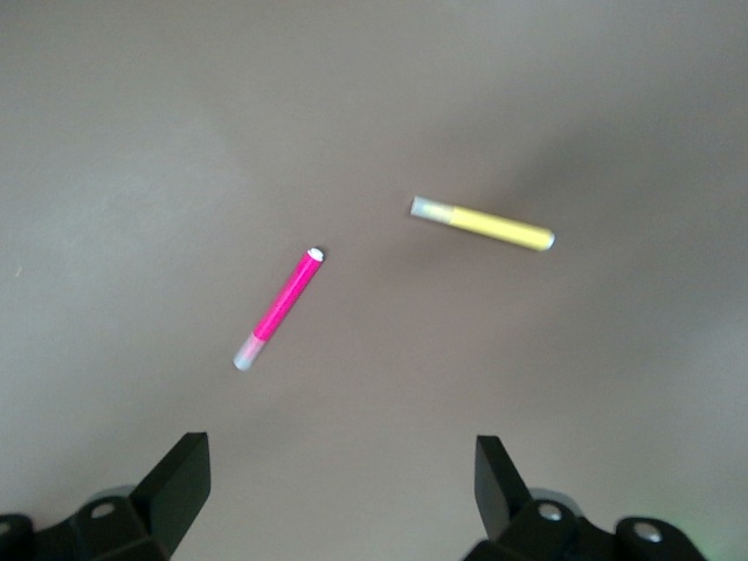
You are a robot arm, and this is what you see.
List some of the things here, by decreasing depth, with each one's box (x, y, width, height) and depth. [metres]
- yellow marker: [410, 196, 145, 55]; 0.410 m
- pink marker: [234, 248, 91, 122]; 0.398 m

